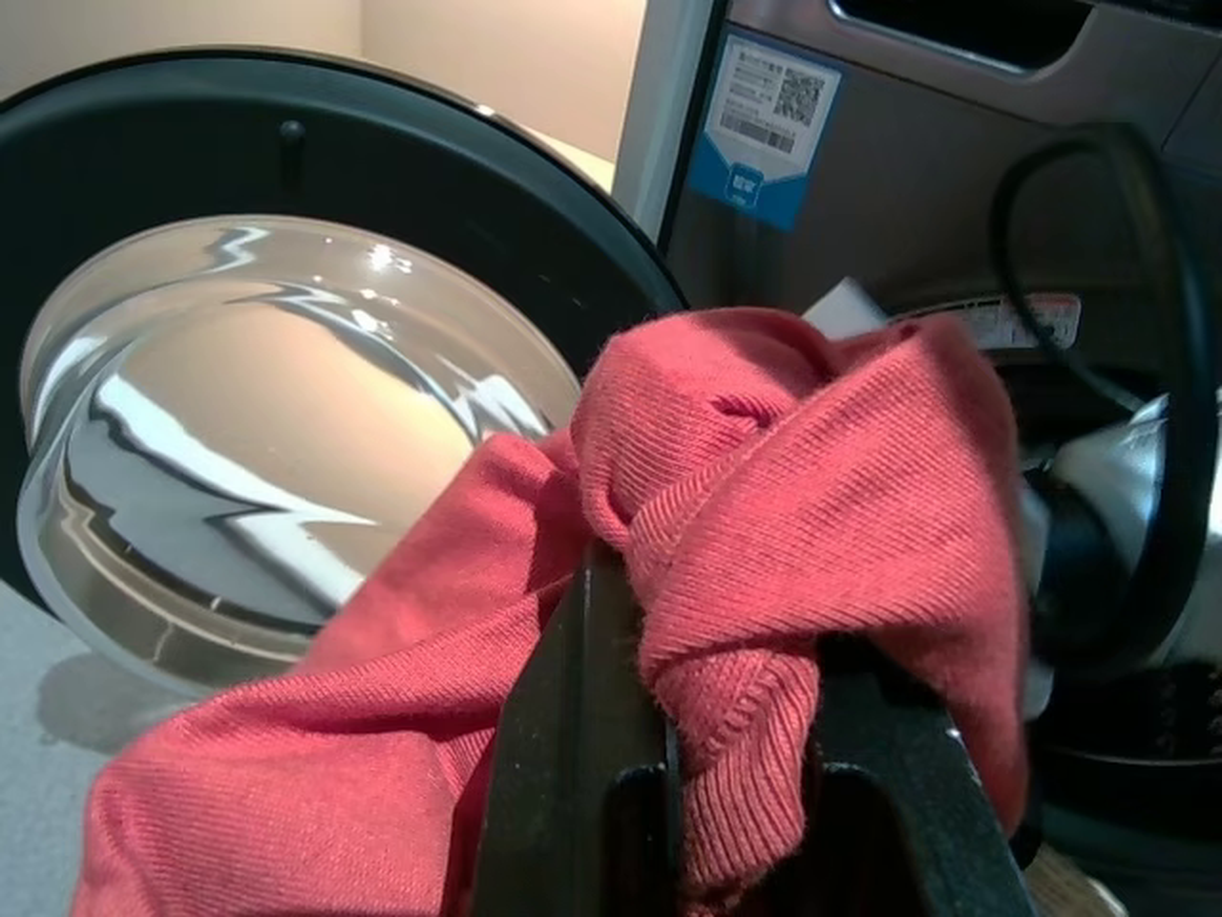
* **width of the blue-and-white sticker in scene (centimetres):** 5.7
